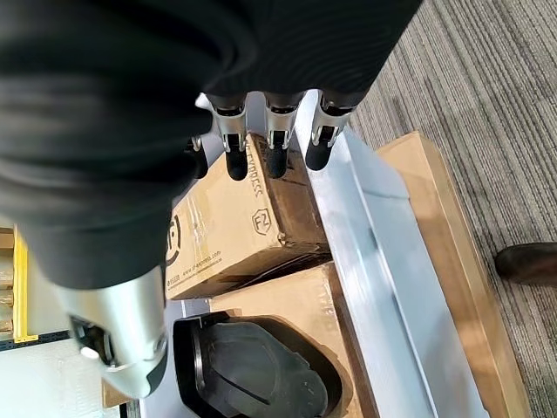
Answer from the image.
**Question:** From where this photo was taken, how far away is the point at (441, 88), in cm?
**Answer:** 65.1

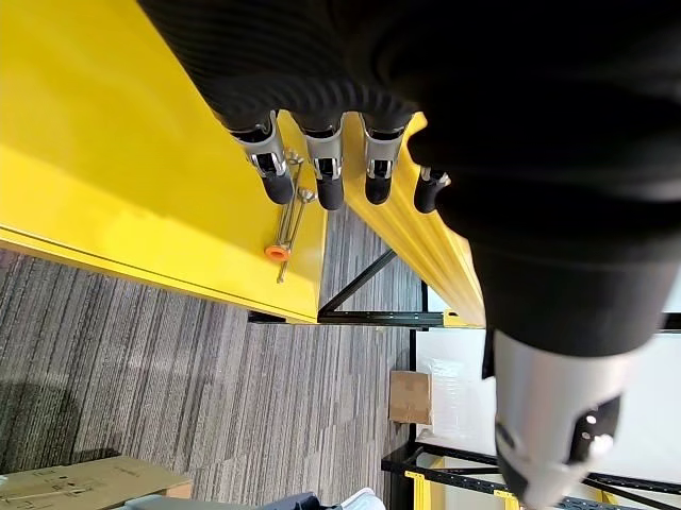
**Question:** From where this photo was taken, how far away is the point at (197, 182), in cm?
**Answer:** 49.3

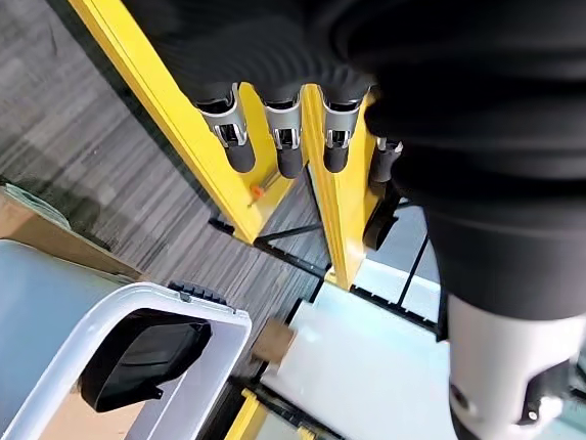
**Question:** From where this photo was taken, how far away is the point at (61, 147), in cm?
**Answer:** 65.1

